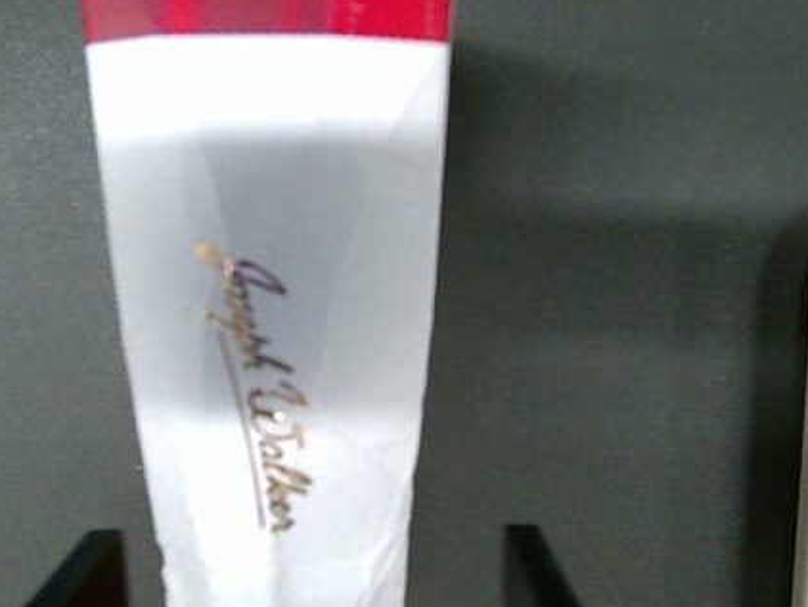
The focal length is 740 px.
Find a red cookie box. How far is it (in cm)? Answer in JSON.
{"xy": [265, 332], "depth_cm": 8.4}
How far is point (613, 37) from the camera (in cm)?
17.5
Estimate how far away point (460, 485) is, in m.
0.194
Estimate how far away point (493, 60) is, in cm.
17.6
